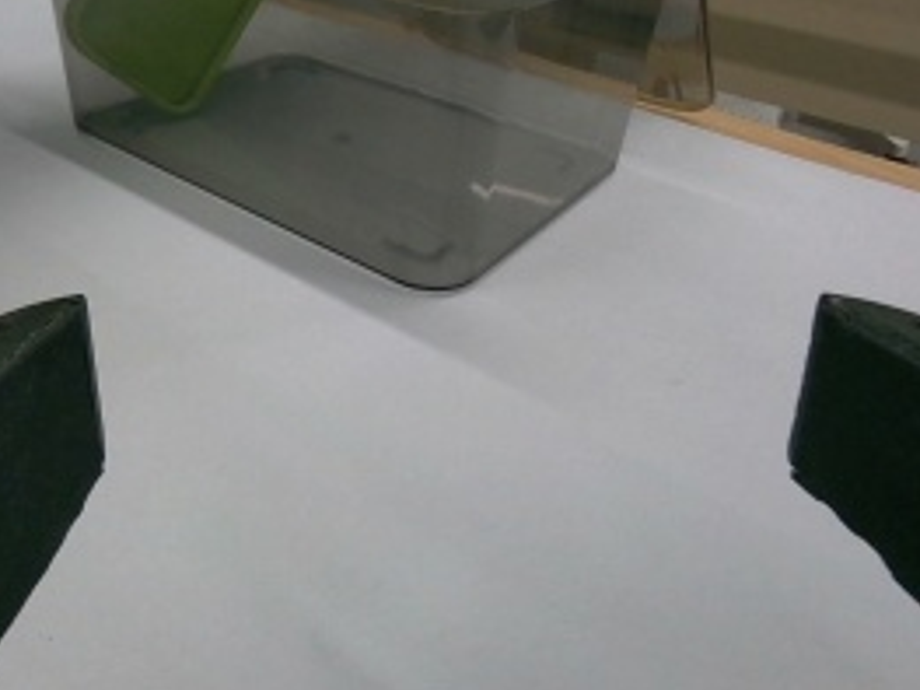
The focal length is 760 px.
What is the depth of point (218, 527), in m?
0.184
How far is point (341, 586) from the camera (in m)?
0.173
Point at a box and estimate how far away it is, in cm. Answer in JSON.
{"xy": [411, 124], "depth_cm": 23.8}
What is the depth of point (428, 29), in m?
0.222
